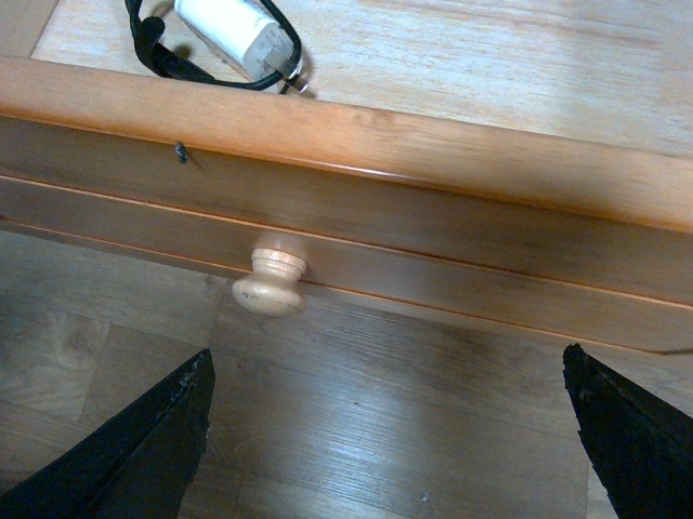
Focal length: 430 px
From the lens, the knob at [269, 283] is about 132 millimetres away.
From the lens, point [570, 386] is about 99 millimetres away.
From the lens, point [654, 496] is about 74 millimetres away.
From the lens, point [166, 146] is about 79 millimetres away.
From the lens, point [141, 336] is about 497 millimetres away.
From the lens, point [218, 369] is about 479 millimetres away.
